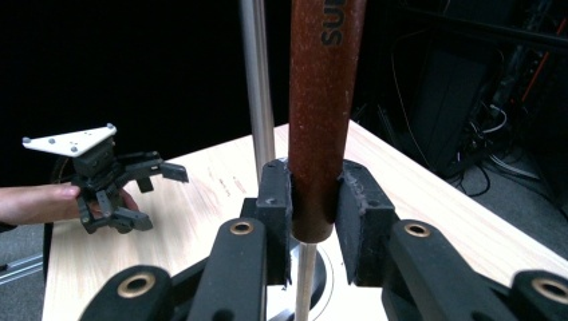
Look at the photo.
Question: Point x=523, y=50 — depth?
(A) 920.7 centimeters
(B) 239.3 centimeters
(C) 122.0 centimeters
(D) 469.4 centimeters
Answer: (C)

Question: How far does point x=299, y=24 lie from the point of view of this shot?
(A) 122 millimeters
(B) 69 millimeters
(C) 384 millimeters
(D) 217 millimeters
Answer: (B)

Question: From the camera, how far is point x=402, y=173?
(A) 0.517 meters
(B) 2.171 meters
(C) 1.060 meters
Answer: (A)

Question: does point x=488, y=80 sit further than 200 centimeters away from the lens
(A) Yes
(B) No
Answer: (B)

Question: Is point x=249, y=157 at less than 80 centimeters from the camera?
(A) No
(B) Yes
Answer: (B)

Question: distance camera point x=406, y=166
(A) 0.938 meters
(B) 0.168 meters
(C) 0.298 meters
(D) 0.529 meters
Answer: (D)

